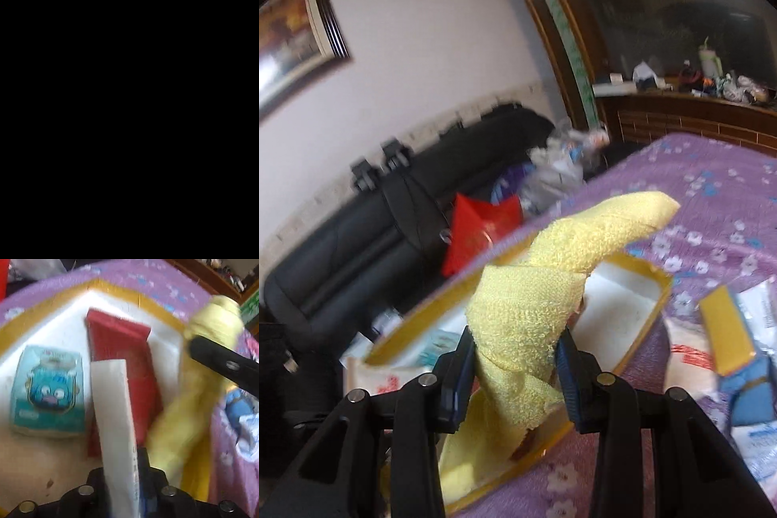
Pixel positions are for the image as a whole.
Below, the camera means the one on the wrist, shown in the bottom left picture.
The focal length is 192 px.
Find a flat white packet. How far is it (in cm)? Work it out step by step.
Pixel: (115, 411)
Opposite edges: (102, 458), (137, 453)
Size in the image = √((137 - 102)² + (458 - 453)²) = 35 px
Physical size ≈ 1.6 cm
Depth = focal length × physical size / size in the image = 192 × 1.6 / 35 = 8.8 cm
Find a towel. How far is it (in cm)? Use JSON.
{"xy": [193, 400], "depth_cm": 14.0}
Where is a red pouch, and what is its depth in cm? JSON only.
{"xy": [121, 349], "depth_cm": 20.0}
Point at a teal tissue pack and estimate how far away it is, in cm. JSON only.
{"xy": [48, 390], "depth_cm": 14.0}
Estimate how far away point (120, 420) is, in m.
0.084
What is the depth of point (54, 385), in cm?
14.4
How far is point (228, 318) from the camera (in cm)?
12.8
